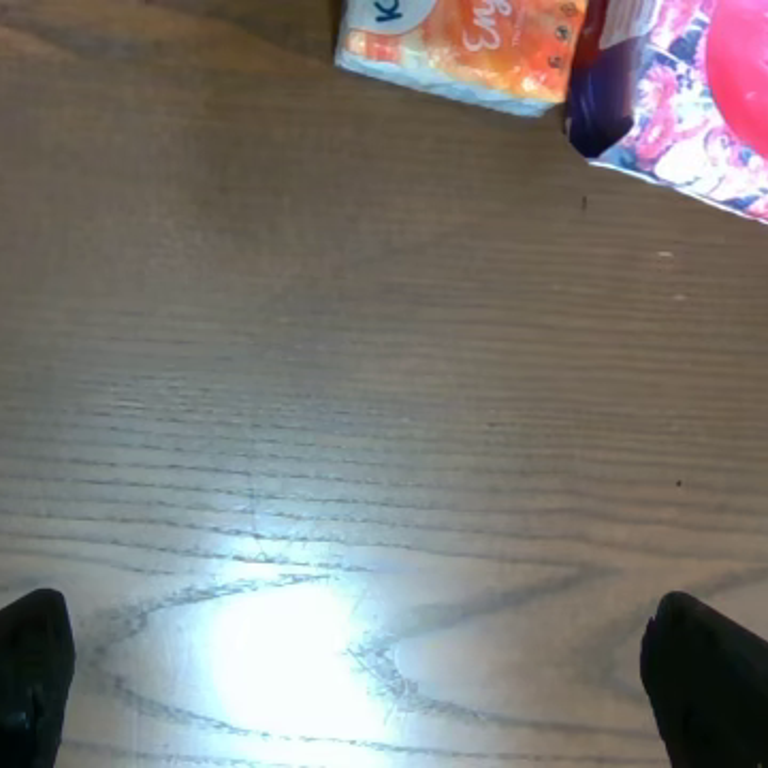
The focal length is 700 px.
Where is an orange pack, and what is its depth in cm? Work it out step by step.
Position in the image: (481, 52)
Edge pixels: (338, 57), (570, 57)
Span in pixels = 570 - 338 = 232 px
Actual span: about 7.2 cm
Depth = focal length * actual span / span in pixels = 700 * 7.2 / 232 = 21.7 cm
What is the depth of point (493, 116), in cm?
24.4
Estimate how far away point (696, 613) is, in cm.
8.4
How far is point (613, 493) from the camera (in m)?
0.279
